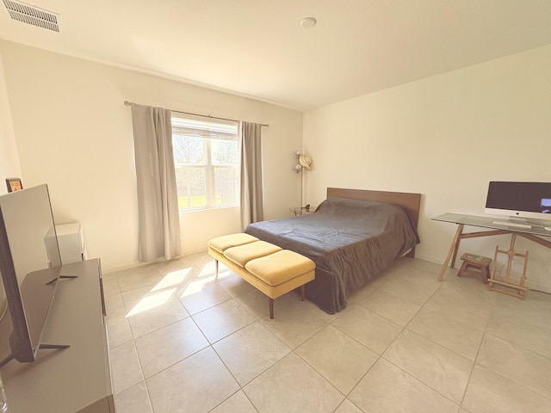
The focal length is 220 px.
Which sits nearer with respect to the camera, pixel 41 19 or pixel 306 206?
pixel 41 19

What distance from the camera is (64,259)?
2.06 meters

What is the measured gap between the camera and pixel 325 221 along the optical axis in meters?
3.21

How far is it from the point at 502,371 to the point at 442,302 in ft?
2.51

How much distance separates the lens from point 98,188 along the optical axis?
2.57 m

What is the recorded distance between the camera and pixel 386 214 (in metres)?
2.96

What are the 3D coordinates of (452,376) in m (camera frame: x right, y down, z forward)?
(1.11, 1.07, 1.37)

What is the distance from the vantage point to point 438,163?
9.43ft

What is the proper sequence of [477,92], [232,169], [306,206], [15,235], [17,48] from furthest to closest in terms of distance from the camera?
[306,206] → [232,169] → [477,92] → [17,48] → [15,235]

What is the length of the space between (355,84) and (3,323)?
3.81m

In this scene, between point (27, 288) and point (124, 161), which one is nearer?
point (27, 288)

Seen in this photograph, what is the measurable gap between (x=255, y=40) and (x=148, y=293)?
2750mm

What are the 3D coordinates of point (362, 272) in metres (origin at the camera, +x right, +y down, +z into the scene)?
(0.89, 0.68, 2.24)

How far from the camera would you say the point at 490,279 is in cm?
229

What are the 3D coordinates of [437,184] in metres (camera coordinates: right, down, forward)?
(2.17, -0.29, 2.91)

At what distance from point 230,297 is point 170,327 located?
599 mm

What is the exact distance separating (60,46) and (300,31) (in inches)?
93.2

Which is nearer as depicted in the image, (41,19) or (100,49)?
(41,19)

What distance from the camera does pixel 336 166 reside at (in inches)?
159

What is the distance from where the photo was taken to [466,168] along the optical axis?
8.78ft

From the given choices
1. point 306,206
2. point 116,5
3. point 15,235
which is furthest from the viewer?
point 306,206

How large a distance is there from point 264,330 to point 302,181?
3.38m

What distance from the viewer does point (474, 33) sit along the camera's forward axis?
195 cm
